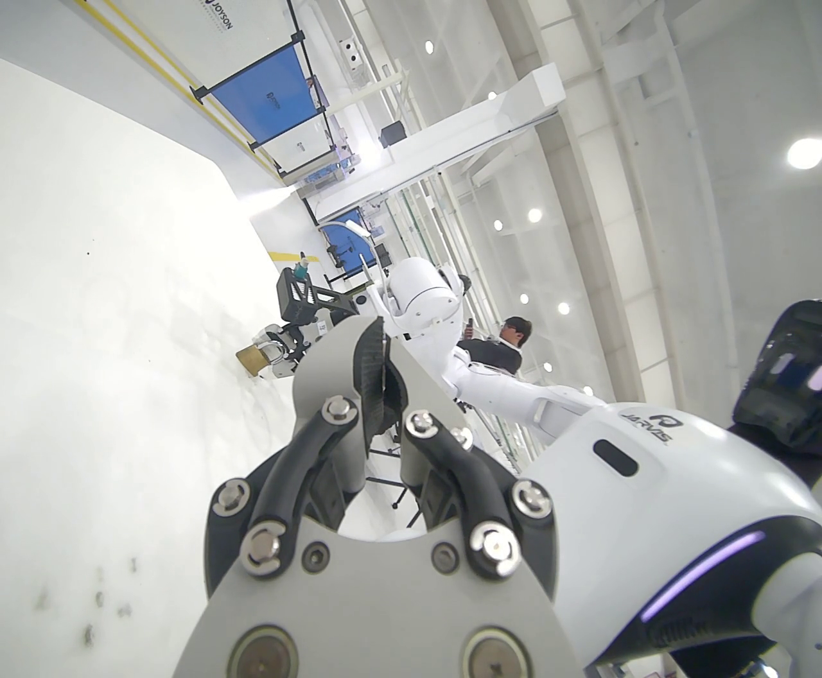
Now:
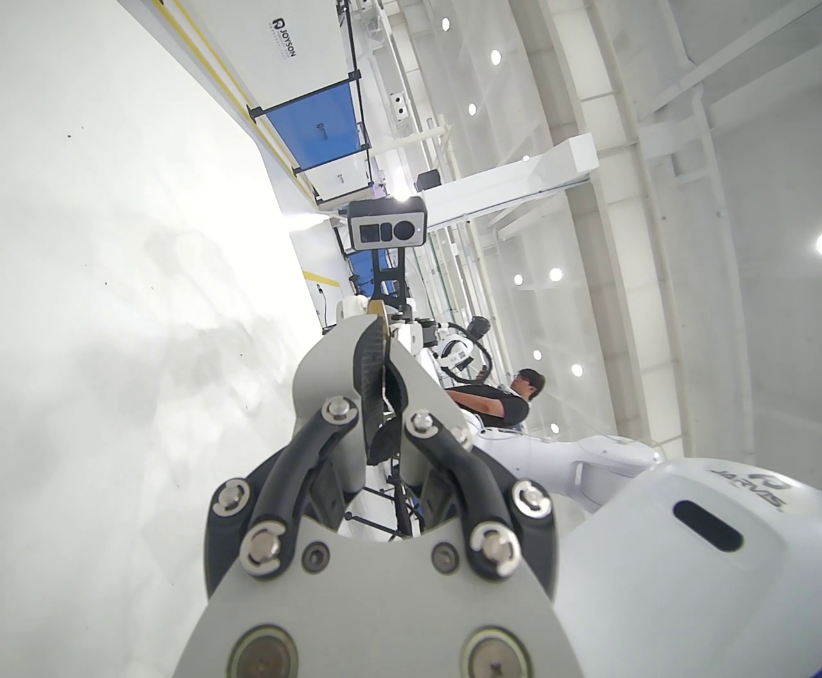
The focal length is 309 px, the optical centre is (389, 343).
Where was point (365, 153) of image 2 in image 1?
[322, 115]
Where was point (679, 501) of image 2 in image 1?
[598, 440]
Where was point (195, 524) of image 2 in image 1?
hidden
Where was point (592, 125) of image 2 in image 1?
[555, 54]
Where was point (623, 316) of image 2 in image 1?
[603, 249]
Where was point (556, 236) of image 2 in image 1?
[531, 175]
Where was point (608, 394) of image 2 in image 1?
[595, 327]
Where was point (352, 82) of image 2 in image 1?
[296, 44]
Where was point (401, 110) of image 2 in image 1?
[353, 58]
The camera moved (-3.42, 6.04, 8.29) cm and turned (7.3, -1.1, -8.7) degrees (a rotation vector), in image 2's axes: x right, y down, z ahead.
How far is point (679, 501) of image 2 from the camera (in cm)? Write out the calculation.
Same point in image 1: (598, 440)
Lens distortion: too large to triangulate
Depth ≈ 29.0 cm
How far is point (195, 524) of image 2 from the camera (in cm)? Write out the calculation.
Same point in image 1: hidden, so can't triangulate
Depth ≈ 21.5 cm
